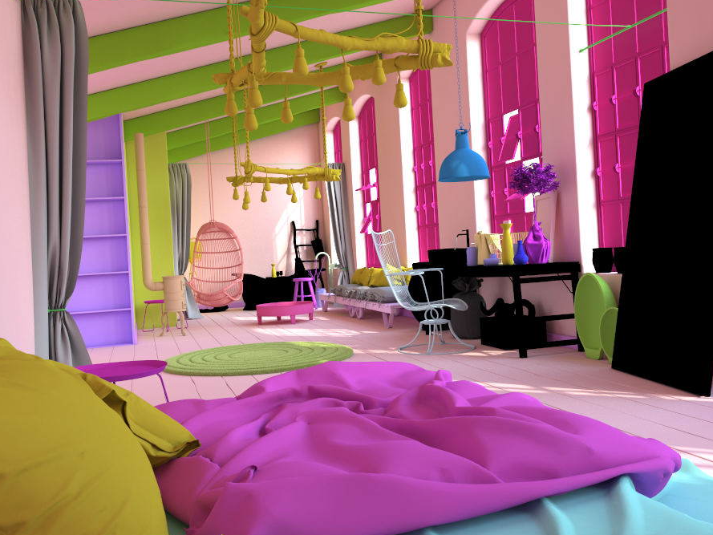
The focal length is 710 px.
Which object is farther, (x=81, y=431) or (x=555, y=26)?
(x=555, y=26)

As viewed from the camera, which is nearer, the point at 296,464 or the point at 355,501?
the point at 355,501

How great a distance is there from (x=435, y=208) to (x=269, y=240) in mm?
5701

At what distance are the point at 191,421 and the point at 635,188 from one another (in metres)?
4.14

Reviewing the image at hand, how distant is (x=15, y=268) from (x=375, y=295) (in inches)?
252

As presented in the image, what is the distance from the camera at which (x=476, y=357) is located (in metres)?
6.47

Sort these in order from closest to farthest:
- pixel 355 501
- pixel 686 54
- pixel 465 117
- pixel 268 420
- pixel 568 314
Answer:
pixel 355 501
pixel 268 420
pixel 686 54
pixel 568 314
pixel 465 117

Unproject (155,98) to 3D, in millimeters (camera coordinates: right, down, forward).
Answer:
(-2354, -1979, 8251)

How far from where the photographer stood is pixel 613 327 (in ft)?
19.1

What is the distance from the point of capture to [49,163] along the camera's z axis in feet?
14.6

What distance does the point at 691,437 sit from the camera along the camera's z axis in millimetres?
3574

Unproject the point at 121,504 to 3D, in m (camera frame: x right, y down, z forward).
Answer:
(-0.54, 0.55, 1.64)

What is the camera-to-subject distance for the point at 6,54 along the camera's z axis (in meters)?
3.82

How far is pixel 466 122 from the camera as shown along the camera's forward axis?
853cm

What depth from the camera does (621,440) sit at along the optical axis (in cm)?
240

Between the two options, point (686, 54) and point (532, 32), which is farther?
point (532, 32)

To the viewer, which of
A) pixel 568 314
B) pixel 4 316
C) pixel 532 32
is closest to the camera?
pixel 4 316

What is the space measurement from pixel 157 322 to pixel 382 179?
4.24 metres

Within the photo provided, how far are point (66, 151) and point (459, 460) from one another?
3.42 m

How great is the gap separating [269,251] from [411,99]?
18.0ft

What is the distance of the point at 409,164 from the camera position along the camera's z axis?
10696mm

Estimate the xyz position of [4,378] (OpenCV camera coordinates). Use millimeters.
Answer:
(-841, 264, 1686)

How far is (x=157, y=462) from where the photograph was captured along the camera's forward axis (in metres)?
2.40
